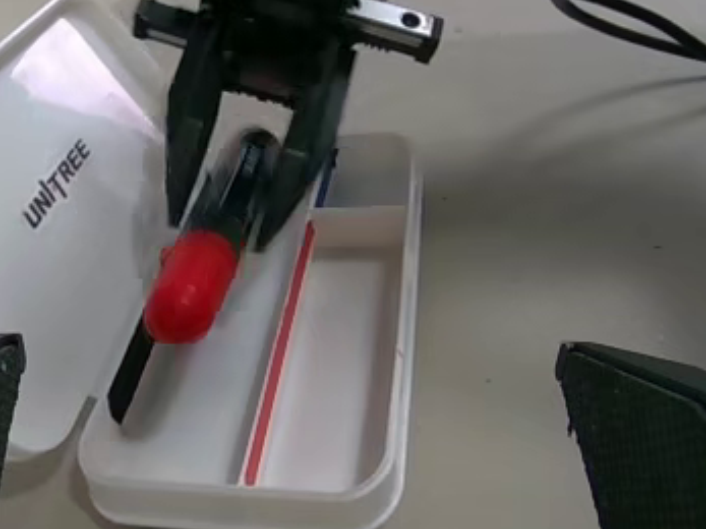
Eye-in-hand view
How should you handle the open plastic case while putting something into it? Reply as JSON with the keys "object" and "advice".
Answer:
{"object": "open plastic case", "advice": "Lower the item in gently and avoid pressing on the thin walls or the open lid."}
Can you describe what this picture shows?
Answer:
A black gripper is holding a blurry dark object with a rounded red end above an open white plastic case with compartments, on a pale surface.
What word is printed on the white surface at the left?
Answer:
UNITREE
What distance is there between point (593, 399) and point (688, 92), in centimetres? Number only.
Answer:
32.2
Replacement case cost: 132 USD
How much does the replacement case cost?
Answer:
The replacement case costs 132 USD.
